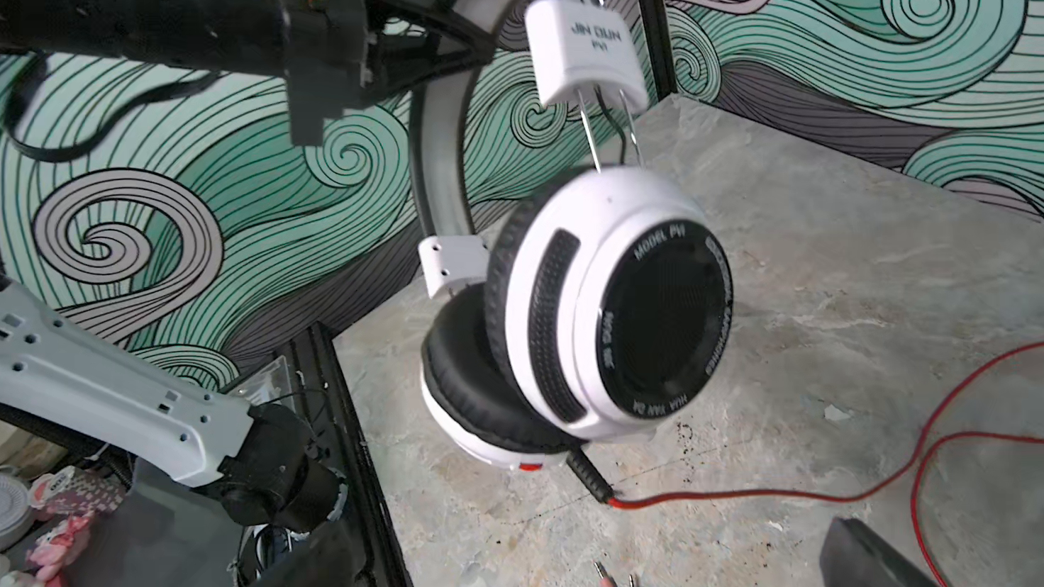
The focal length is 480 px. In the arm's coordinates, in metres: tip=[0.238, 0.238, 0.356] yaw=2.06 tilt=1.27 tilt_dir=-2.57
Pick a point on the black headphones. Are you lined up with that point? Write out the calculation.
Black headphones: at (574, 348)
Where the gripper would land if it went straight down: below the image
Error right in the image ≈ -0.008 m
Error up in the image ≈ 0.062 m
Image right, in the arm's axes = (cos(yaw), sin(yaw)) = (cos(2.06), sin(2.06)) = (-0.470, 0.883)
Image up, in the arm's axes = (-sin(yaw), cos(yaw)) = (-0.883, -0.470)
Move = error right × image right + error up × image up = -0.008 × (-0.470, 0.883) + 0.062 × (-0.883, -0.470) = (-0.051, -0.036) m
Goal = tip + move = (0.238, 0.238) + (-0.051, -0.036) = (0.187, 0.202) m
Length of the move = √((-0.051)² + (-0.036)²) = 0.062 m
Lined up (within 0.02 m)? 0.062 ≥ 0.02, so no
